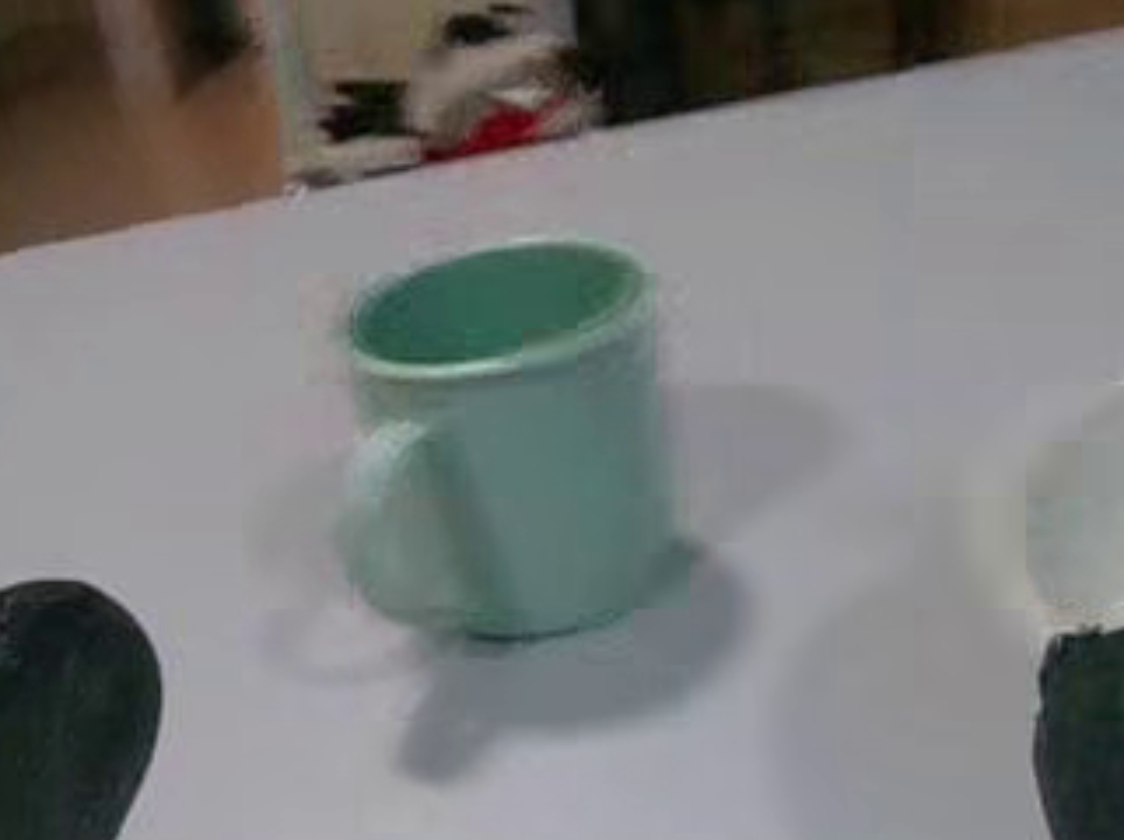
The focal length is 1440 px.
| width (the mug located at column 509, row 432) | 7.7 centimetres |
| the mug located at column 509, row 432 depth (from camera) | 32.1 centimetres |
